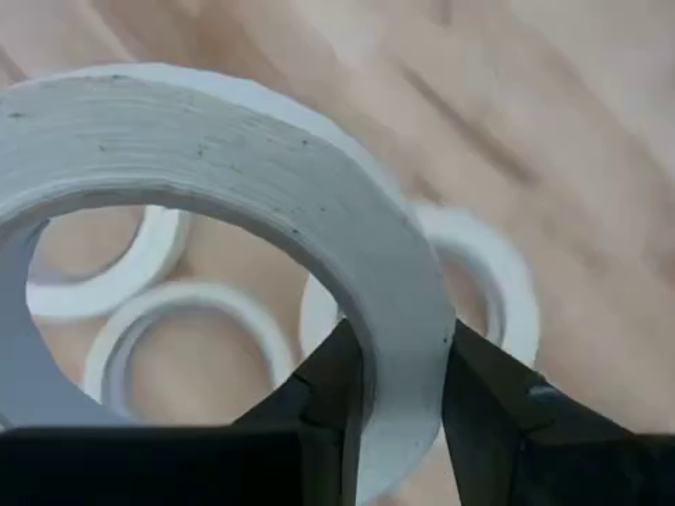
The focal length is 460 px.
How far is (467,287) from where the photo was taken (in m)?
0.237

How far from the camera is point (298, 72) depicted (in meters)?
0.246

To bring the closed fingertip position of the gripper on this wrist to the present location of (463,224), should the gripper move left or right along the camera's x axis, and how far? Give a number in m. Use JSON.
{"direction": "right", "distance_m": 0.047}

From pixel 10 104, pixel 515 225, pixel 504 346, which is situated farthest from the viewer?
pixel 515 225

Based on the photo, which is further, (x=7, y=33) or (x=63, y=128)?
(x=7, y=33)

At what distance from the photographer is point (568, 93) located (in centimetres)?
24.2

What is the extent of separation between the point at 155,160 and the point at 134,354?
0.195 metres

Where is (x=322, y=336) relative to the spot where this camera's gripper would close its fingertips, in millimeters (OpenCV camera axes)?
(-22, 21, 111)

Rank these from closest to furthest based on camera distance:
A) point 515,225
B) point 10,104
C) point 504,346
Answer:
point 10,104, point 504,346, point 515,225

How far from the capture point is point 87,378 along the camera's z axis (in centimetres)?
22.1

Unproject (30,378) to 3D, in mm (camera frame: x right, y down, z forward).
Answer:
(-65, 27, 99)

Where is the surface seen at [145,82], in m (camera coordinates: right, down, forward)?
(-0.028, -0.025, 0.066)

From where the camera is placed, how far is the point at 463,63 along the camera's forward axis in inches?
9.62

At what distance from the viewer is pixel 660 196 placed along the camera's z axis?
0.778 feet

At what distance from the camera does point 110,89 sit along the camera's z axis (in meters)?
0.067

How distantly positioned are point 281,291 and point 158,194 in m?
0.168

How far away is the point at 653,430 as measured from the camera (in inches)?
9.02

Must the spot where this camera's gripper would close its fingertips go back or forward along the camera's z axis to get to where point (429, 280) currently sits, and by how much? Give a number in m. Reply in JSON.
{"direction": "back", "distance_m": 0.028}

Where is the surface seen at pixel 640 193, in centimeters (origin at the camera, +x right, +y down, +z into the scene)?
(16.4, -3.2, 23.8)

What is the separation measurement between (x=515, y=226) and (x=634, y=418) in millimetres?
118

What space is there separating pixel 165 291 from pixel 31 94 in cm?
16.6

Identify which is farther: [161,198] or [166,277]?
[166,277]

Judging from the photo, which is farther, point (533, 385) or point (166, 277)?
point (166, 277)

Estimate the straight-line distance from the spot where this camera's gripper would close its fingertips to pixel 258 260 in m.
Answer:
0.144

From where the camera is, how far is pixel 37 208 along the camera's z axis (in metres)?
0.076

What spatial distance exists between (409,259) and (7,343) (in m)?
0.084

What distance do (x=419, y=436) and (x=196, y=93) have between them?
0.075 metres
